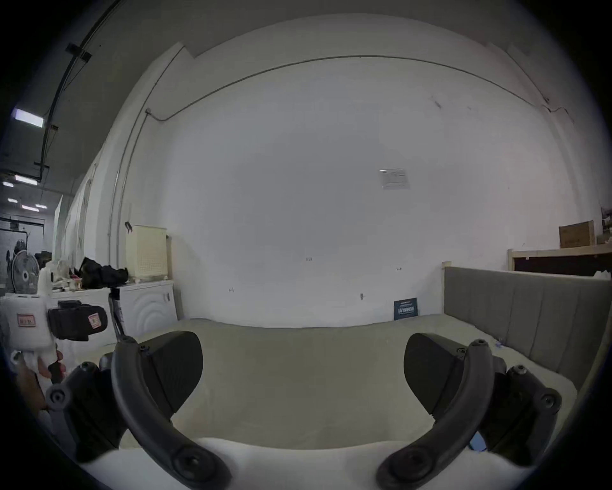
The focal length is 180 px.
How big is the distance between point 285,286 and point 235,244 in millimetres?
509

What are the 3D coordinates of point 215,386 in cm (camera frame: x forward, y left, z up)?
(48.5, 33.6, -52.6)

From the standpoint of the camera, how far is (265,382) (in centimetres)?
54.4

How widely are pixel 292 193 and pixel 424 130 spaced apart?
49.66 inches

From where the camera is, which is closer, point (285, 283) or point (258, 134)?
point (285, 283)

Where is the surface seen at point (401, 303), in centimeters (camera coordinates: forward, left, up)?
(109.5, -65.2, -40.2)

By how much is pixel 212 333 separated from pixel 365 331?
98.5cm

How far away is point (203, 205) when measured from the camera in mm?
1444

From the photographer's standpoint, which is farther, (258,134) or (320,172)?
(258,134)

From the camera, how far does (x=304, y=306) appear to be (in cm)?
121.6

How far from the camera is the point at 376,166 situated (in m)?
1.19

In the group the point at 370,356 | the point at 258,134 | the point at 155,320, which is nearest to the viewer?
the point at 370,356

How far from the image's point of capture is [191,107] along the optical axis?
1.67 metres

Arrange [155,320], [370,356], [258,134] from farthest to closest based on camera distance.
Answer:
1. [258,134]
2. [155,320]
3. [370,356]

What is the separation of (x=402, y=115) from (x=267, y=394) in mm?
2016

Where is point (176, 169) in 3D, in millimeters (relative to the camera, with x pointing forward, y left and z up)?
(1576, 1459, 853)

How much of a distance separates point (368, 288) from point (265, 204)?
37.49 inches

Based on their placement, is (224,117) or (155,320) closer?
(155,320)

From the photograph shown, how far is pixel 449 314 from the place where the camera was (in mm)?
855

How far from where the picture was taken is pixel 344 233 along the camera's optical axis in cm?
120.4

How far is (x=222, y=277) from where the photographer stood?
135.4cm

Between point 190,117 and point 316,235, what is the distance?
224.7 centimetres

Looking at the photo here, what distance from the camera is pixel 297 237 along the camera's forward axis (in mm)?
1260
